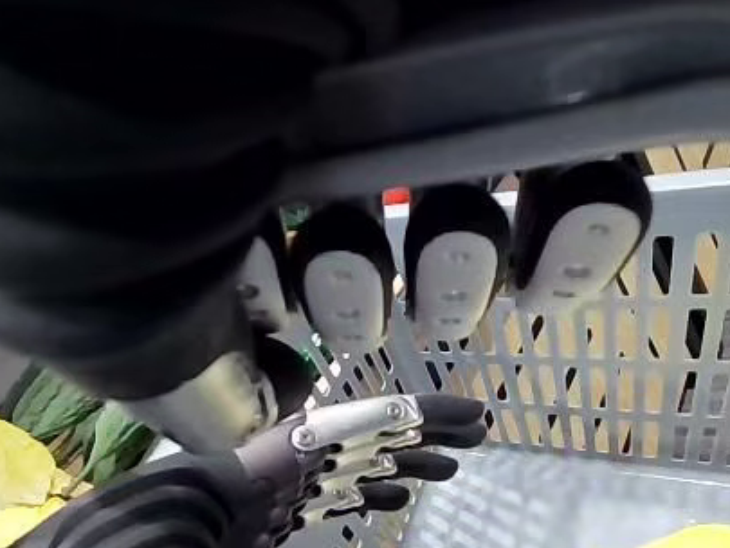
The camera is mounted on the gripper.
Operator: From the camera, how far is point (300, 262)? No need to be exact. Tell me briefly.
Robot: 90 mm, roughly.
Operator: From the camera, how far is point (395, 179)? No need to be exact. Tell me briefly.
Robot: 74 mm, roughly.
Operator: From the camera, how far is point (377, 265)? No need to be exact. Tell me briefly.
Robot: 89 mm, roughly.
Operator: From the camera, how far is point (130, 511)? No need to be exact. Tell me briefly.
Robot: 163 mm, roughly.
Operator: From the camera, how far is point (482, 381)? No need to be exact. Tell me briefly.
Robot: 376 mm, roughly.
